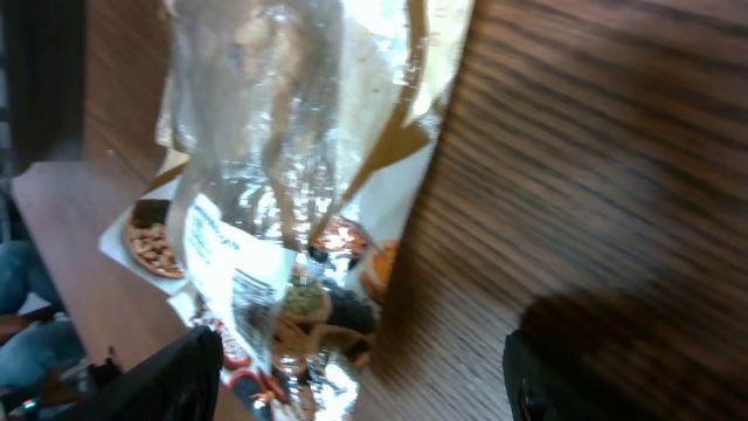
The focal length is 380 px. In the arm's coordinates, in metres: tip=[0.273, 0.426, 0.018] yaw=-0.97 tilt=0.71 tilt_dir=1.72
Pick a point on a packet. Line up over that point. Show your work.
Packet: at (307, 91)
Going straight down, the gripper lands at: (381, 340)
Offset right in the picture ~ -0.022 m
Offset up in the picture ~ 0.065 m
Picture right, in the arm's axes = (cos(yaw), sin(yaw)) = (cos(-0.97), sin(-0.97)) = (0.565, -0.825)
Picture up, in the arm's axes = (-sin(yaw), cos(yaw)) = (0.825, 0.565)
Move = offset right * picture right + offset up * picture up = -0.022 * (0.565, -0.825) + 0.065 * (0.825, 0.565) = (0.041, 0.055) m
Goal = tip + move = (0.273, 0.426) + (0.041, 0.055) = (0.314, 0.481) m
Length of the move = sqrt(0.041**2 + 0.055**2) = 0.069 m
Lined up already (within 0.02 m)? 0.069 >= 0.02, so no
